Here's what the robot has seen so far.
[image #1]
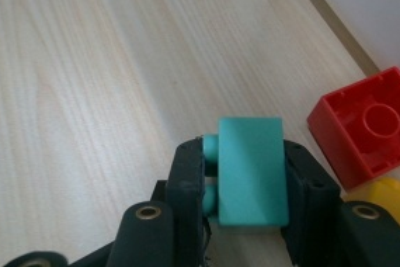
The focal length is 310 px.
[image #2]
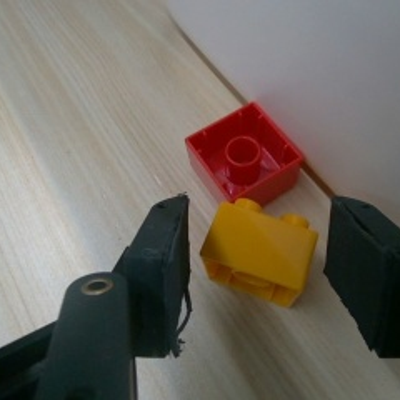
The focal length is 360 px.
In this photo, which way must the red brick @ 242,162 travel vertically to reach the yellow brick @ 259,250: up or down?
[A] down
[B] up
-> [A] down
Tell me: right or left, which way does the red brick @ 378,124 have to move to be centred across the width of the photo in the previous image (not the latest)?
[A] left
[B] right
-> [A] left
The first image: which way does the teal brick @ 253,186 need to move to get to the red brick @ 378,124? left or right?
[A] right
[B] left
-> [A] right
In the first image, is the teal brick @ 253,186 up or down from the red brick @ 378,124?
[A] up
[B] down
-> [B] down
